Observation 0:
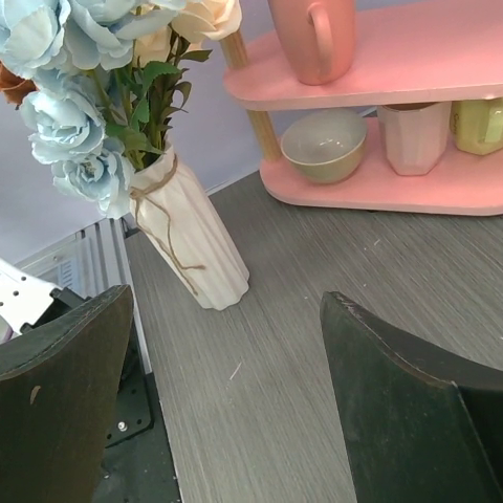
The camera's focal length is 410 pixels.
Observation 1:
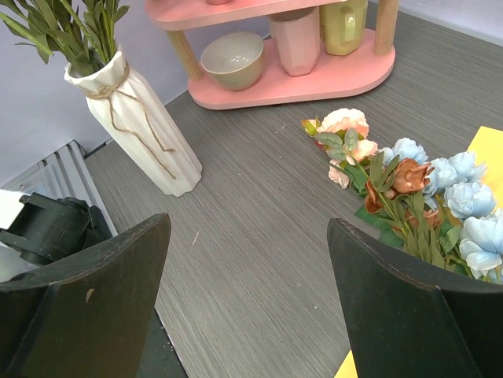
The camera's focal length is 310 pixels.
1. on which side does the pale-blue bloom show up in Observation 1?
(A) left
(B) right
(B)
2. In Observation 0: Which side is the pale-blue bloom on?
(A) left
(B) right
(A)
